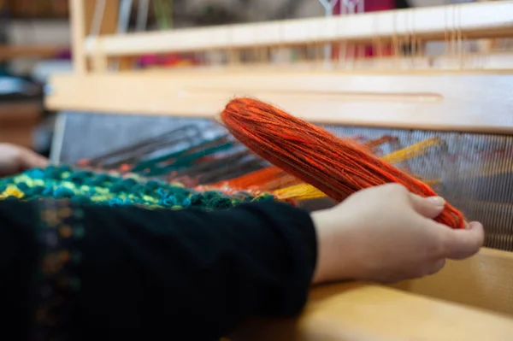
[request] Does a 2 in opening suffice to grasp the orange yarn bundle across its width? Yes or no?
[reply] Yes.
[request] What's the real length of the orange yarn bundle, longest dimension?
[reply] 7.9 in.
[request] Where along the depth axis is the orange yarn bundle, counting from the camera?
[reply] 26.0 in.
